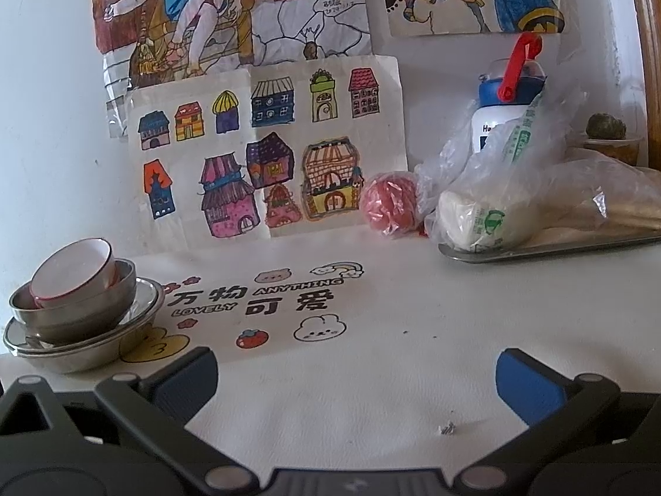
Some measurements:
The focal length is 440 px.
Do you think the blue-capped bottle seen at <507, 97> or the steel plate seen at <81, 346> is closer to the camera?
steel plate
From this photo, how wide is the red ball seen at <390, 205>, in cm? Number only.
7.0
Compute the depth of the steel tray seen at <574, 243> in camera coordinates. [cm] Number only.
37.1
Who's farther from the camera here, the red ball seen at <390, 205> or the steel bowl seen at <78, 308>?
red ball
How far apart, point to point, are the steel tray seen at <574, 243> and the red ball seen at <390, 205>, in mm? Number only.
208
